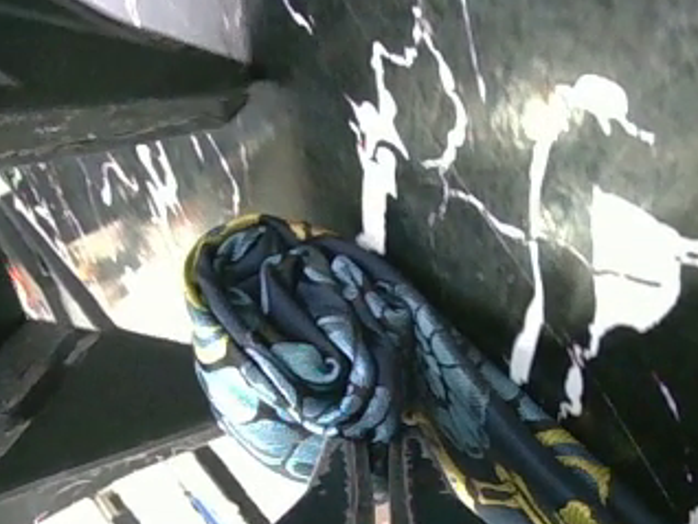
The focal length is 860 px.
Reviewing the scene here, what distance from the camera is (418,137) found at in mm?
122

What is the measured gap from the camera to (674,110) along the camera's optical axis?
0.082 meters

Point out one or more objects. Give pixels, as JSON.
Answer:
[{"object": "navy tie", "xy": [317, 349]}]

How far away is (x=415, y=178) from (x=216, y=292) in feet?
0.137

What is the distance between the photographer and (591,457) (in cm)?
11.9

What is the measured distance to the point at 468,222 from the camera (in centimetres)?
12.1

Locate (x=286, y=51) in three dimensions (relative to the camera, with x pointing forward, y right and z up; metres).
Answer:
(0.142, -0.010, 0.034)

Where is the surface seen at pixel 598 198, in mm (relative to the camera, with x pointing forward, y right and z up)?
(97, 28, 7)

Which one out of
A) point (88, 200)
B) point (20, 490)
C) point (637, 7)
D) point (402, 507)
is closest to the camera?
point (637, 7)

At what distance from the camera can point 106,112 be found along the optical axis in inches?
5.58

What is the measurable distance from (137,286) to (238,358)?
197 mm

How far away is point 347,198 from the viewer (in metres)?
0.149

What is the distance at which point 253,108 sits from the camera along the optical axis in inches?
6.44

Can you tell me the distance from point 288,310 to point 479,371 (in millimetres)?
34

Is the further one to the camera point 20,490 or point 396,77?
point 20,490

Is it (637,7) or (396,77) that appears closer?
(637,7)

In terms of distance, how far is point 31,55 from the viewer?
0.149 m
